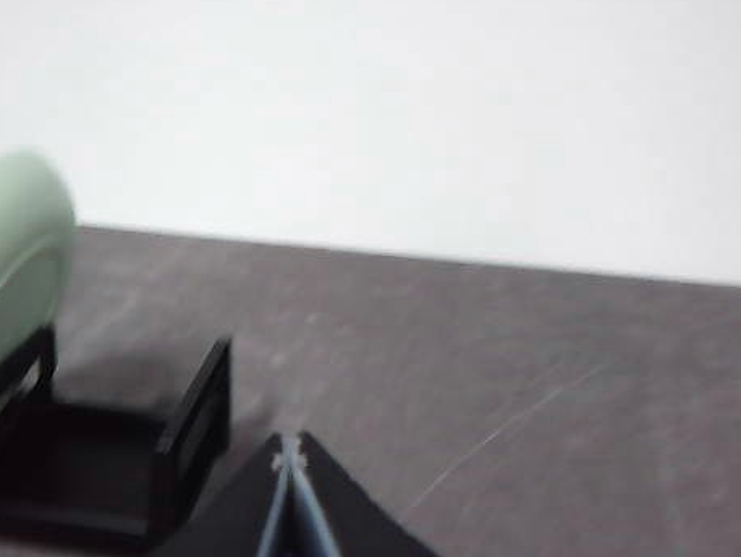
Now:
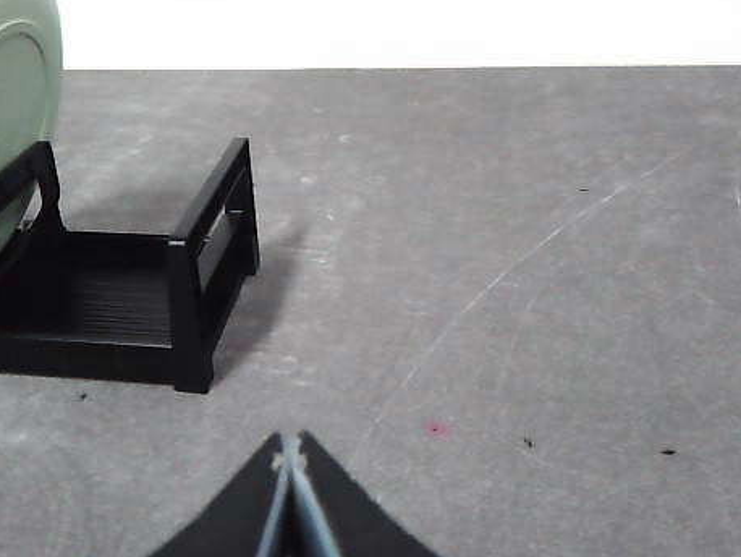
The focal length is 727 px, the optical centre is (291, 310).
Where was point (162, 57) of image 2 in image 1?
[153, 221]
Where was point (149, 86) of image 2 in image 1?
[139, 248]
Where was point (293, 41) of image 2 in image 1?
[273, 219]
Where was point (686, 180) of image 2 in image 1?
[609, 391]
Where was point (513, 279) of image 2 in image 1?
[455, 478]
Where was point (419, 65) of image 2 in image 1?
[384, 251]
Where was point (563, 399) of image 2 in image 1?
out of view
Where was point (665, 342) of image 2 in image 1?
[582, 553]
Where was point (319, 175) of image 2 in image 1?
[289, 355]
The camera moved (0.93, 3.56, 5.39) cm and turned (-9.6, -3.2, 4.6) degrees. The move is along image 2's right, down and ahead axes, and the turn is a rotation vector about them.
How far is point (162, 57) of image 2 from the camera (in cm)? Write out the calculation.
Match in image 1: (153, 221)
Lens distortion: small
Without the rotation = (153, 221) rotated by (9.6, 3.2, -4.6) degrees = (179, 105)
Parallax in y = 105 - 57 = 48 px
Pixels from centre = 105 - 310 = -205 px
Depth = (focal length · move down - pixels from centre · move ahead) / parallax = (727 · 3.56 - (-205) · 5.39) / 48 = (2588.12 - (-1104.95)) / 48 = 3693.07 / 48 = 76.9 cm
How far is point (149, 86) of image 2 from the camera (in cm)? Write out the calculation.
Match in image 1: (139, 248)
Lens distortion: small
Without the rotation = (139, 248) rotated by (9.6, 3.2, -4.6) degrees = (168, 135)
Parallax in y = 135 - 86 = 49 px
Pixels from centre = 135 - 310 = -175 px
Depth = (focal length · move down - pixels from centre · move ahead) / parallax = (727 · 3.56 - (-175) · 5.39) / 49 = (2588.12 - (-943.25)) / 49 = 3531.37 / 49 = 72.1 cm
